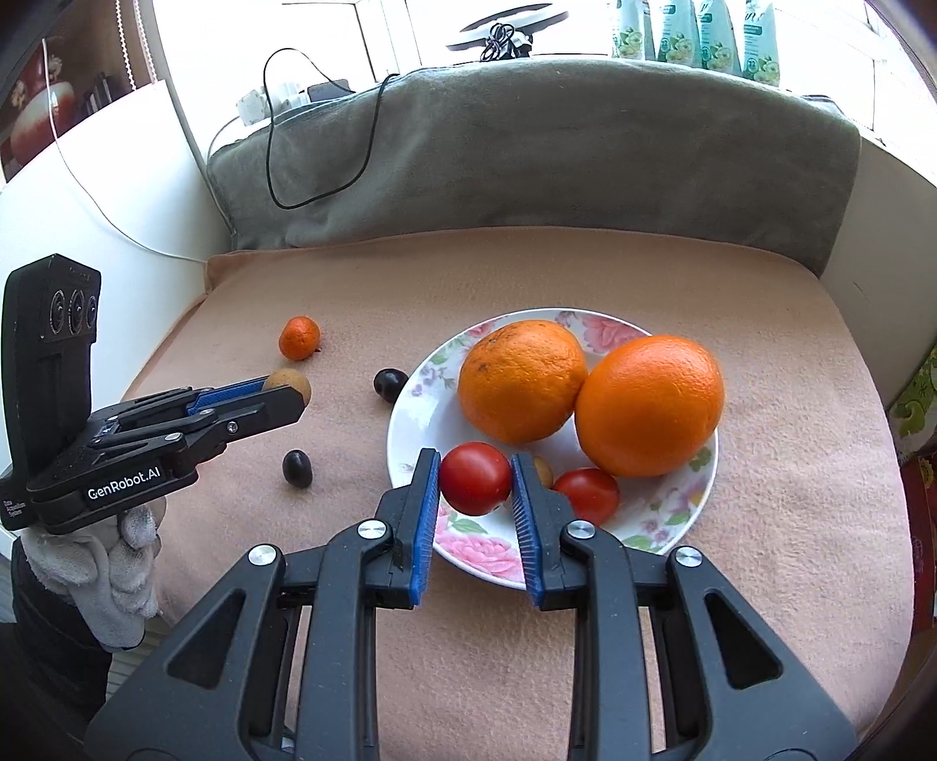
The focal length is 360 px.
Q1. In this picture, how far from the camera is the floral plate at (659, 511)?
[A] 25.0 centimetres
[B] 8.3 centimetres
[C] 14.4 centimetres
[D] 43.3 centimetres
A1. C

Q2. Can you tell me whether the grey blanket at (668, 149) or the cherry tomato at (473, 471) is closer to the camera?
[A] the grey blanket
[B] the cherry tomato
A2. B

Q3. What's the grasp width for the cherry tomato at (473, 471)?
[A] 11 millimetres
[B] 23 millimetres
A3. B

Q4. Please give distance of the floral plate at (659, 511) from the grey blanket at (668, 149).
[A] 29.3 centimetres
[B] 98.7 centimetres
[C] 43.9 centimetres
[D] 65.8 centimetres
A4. A

